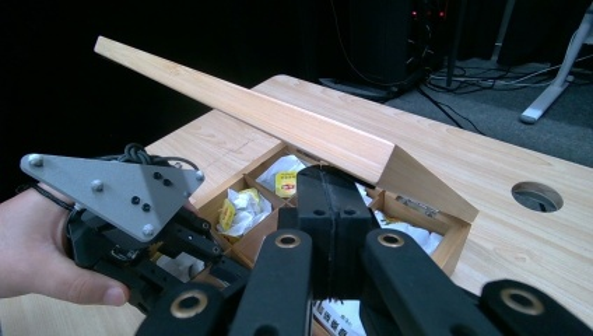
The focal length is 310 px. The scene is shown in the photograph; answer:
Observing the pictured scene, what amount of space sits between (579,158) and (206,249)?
1628 millimetres

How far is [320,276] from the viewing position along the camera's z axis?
3.15 inches

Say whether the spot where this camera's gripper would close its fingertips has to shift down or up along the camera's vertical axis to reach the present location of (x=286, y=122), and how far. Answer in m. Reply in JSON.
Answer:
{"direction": "up", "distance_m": 0.021}

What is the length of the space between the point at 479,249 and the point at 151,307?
0.312 m

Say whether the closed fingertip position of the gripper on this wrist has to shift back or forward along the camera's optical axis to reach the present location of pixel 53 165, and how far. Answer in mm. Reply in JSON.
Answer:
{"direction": "forward", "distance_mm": 45}

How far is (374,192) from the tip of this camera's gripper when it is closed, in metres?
0.202

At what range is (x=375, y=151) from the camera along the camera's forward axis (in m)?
0.079

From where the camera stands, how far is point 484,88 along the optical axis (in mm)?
1767

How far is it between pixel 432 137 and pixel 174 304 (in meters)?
0.480

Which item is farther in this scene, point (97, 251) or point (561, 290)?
point (561, 290)

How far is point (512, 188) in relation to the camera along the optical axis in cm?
37.7

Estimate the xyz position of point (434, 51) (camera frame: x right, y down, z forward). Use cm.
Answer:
(86.5, -73.0, 189.2)

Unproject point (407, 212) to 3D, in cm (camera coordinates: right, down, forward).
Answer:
(10.4, 4.1, 28.3)

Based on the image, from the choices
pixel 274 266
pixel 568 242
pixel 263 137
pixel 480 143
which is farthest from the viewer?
pixel 263 137

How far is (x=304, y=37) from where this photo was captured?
154.5 cm

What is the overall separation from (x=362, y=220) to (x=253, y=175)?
284 mm

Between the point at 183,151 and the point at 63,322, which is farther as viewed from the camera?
the point at 183,151

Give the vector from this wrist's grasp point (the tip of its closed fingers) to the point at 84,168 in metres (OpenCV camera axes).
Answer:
(-0.126, -0.006, 0.055)

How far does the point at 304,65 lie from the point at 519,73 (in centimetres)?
133.6

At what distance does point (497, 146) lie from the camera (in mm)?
434

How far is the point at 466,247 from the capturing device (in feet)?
1.060

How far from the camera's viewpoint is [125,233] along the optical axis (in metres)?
0.187

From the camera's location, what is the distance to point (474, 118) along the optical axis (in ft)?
5.159

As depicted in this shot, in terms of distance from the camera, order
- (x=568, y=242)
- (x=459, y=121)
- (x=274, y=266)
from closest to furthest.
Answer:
(x=274, y=266) < (x=568, y=242) < (x=459, y=121)

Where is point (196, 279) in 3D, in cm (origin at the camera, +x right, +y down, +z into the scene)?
(-8.5, 9.5, 25.8)

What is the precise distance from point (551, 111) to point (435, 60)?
69.9 centimetres

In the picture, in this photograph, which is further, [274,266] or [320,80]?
[320,80]
